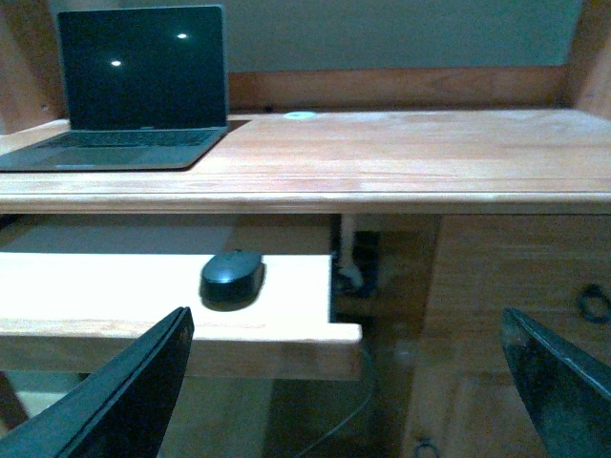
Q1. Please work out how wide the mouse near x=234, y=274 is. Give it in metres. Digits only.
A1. 0.060

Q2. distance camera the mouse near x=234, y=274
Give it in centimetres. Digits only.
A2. 36.6

